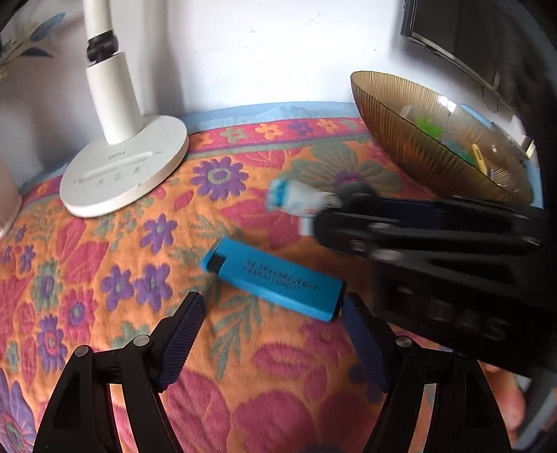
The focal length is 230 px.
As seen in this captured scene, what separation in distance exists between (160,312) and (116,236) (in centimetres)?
7.4

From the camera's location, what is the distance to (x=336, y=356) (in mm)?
103

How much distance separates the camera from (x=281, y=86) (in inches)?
11.81

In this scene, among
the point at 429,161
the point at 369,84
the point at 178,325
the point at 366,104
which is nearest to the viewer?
the point at 178,325

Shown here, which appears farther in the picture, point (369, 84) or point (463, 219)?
point (369, 84)

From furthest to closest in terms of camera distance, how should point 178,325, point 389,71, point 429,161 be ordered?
point 389,71
point 429,161
point 178,325

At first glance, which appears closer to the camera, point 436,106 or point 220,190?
point 220,190

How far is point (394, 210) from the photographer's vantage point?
0.396ft

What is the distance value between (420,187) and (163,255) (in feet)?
0.78

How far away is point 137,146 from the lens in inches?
7.32

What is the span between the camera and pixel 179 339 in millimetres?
76

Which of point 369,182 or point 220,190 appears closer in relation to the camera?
point 220,190

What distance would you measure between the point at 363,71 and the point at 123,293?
0.34m

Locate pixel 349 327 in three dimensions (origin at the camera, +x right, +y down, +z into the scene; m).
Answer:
(0.035, 0.049, 0.099)

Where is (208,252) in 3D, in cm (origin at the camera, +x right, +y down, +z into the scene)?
(-4.0, 1.5, 12.6)

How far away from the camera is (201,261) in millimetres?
132

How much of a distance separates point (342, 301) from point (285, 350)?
1.63 inches

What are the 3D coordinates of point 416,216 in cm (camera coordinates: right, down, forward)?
(7.9, -0.6, 11.3)

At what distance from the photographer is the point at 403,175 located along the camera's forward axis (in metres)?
0.21

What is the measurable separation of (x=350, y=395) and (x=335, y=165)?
0.18 meters

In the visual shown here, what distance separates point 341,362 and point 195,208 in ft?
0.46

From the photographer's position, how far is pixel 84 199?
141 mm

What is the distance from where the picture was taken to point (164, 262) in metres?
0.13
